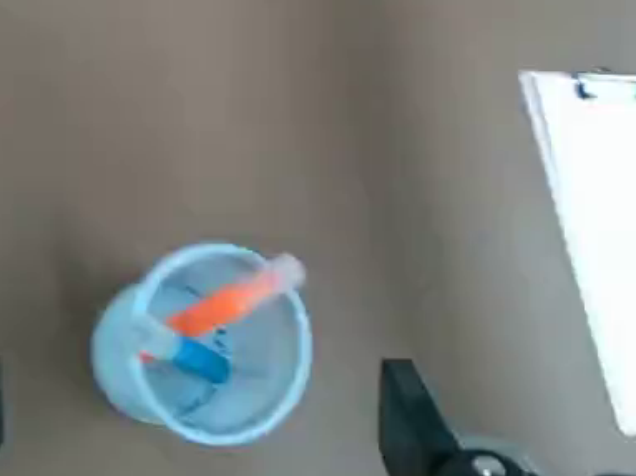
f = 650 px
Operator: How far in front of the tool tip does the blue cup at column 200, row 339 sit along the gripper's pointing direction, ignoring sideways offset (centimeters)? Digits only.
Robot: 15.8
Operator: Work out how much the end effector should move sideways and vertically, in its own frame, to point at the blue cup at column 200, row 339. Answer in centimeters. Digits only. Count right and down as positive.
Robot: [-0.9, 5.9]
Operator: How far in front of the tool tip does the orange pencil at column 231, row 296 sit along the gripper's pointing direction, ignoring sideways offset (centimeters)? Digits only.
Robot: 13.1
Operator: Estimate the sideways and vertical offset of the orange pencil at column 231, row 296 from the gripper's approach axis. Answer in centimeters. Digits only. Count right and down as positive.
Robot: [0.7, 2.7]
